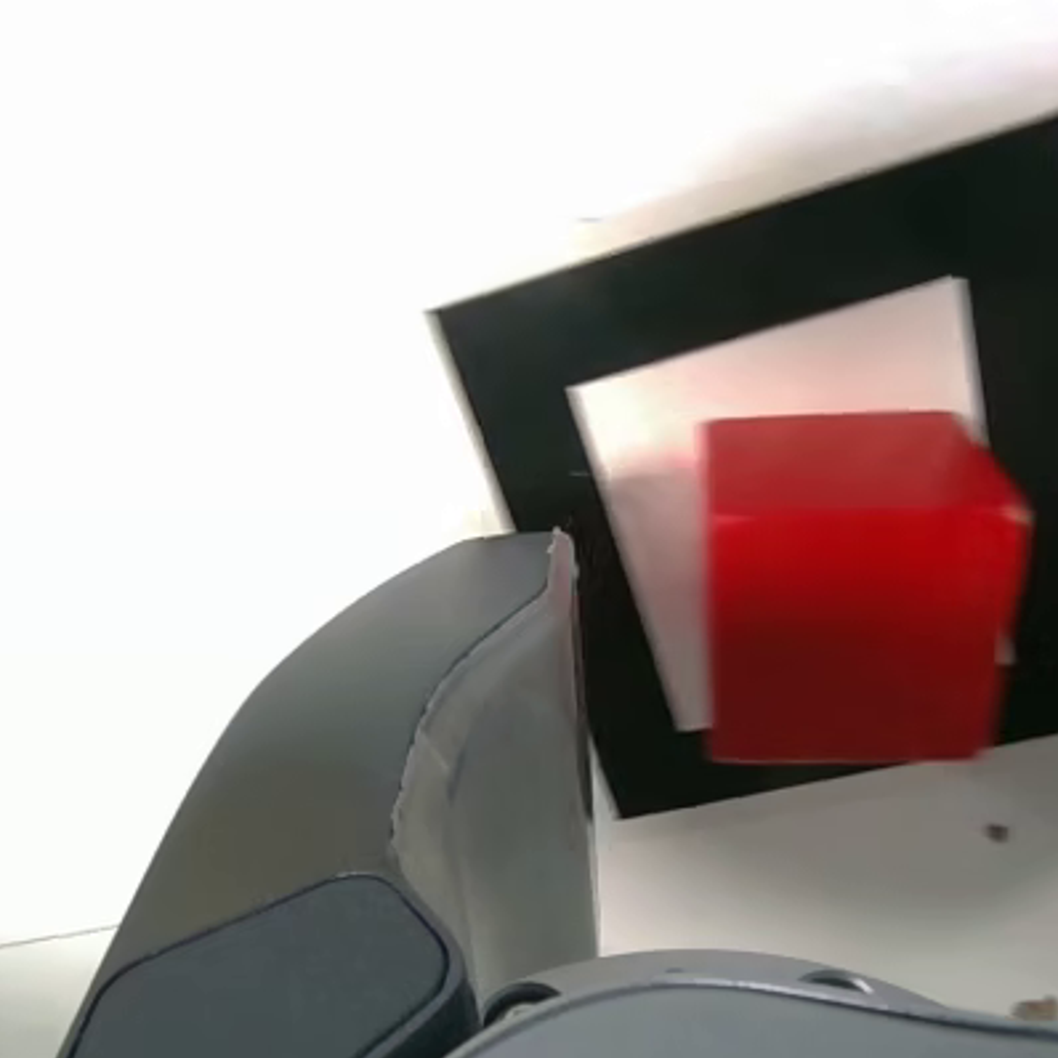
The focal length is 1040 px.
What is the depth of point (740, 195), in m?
0.152
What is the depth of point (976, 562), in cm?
13.4
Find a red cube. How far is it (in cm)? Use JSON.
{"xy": [873, 530], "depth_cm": 13.4}
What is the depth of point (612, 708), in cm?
20.0
